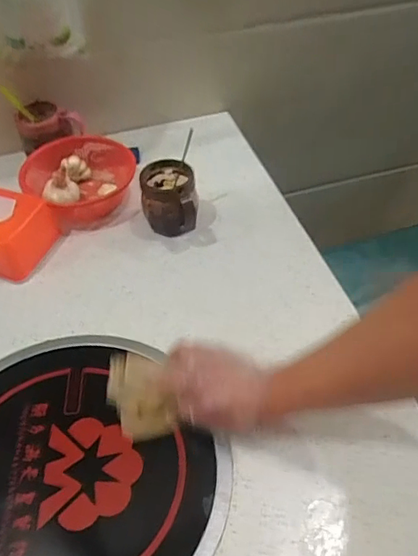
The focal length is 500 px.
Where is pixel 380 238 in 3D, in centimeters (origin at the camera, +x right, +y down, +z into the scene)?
(43.8, -10.1, 127.7)

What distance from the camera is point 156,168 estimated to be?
750mm

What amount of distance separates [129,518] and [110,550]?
3.3 cm

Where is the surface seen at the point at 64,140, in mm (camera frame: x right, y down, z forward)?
(-230, -218, 810)

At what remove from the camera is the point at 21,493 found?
50.8cm

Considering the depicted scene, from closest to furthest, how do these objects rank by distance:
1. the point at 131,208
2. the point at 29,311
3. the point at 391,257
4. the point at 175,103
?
the point at 29,311 < the point at 131,208 < the point at 175,103 < the point at 391,257

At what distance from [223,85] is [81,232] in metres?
0.509

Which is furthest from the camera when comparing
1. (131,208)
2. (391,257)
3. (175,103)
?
(391,257)

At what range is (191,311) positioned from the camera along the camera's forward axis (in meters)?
0.664

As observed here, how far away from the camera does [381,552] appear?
465 millimetres

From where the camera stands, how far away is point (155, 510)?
497 mm

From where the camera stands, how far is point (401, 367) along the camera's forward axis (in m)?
0.409

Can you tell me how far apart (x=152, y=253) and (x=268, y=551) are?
0.432 m

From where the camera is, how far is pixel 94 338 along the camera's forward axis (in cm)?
64.1

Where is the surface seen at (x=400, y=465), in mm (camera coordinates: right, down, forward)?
(207, 202, 522)

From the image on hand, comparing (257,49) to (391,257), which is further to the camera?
(391,257)

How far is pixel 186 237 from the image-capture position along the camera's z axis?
758mm

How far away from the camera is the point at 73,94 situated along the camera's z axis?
1.126m

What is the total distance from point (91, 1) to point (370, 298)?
0.804 meters

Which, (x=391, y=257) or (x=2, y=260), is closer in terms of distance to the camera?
(x=2, y=260)

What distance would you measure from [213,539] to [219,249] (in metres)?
0.409

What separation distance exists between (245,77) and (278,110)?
202 millimetres

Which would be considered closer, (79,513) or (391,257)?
(79,513)
